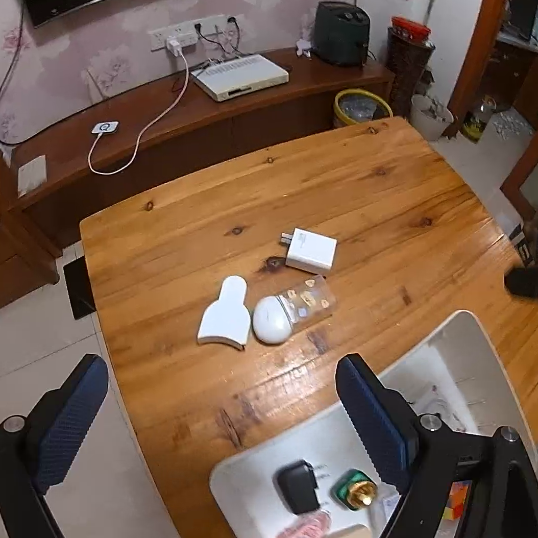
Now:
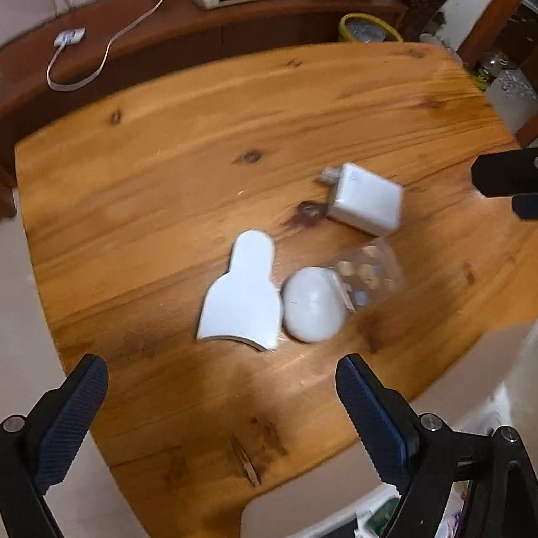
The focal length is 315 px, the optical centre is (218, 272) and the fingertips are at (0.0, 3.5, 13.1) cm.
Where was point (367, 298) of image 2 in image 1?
[307, 312]
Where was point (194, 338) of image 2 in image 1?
[196, 342]
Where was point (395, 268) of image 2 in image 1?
[330, 293]
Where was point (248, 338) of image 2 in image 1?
[228, 337]
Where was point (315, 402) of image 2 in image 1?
[277, 386]
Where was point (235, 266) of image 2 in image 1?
[222, 297]
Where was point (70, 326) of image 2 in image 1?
[118, 336]
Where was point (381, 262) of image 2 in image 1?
[318, 290]
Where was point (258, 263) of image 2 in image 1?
[237, 295]
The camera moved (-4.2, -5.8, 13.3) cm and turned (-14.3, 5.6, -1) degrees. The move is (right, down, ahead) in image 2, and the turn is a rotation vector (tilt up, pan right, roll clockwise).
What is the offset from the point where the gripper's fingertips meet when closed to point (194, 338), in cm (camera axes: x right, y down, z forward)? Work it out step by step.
Match in image 1: (196, 342)
Lens distortion: small
With the camera's turn undone = (196, 342) rotated by (14.3, -5.6, 1) degrees = (165, 262)
Shift in y = 262 − 338 = -76 px
Pixels from centre = 262 − 272 = -10 px
Depth = (focal length × move down − pixels from centre × move ahead) ÷ shift = (315 × (-5.8) − (-10) × 13.3) ÷ (-76) = (-1827 − (-133)) ÷ (-76) = -1694 ÷ (-76) = 22.3 cm
Right of the camera = (x − centre x) × depth ÷ focal length = (194 − 218) × 22.3 ÷ 315 = -1.7 cm
Down from the camera = (y − centre y) × depth ÷ focal length = (338 − 272) × 22.3 ÷ 315 = 4.7 cm
From the fingertips = (right, down, depth) − fingertips = (-1.7, 4.7, 22.3) − (0.0, 3.5, 13.1) = (-1.7, 1.2, 9.2) cm
If I closed now, would that point be between the fingertips? no
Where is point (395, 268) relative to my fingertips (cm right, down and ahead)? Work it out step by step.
Match in image 1: (330, 293)
Lens distortion: too large to triangulate
Estimated depth ≈ 21.1 cm
Right of the camera ≈ 13.3 cm
Down from the camera ≈ -0.4 cm
From the fingertips = (right, down, depth) − fingertips = (13.3, -0.4, 21.1) − (0.0, 3.5, 13.1) = (13.3, -3.9, 8.0) cm
If I closed now, would that point be between the fingertips? no
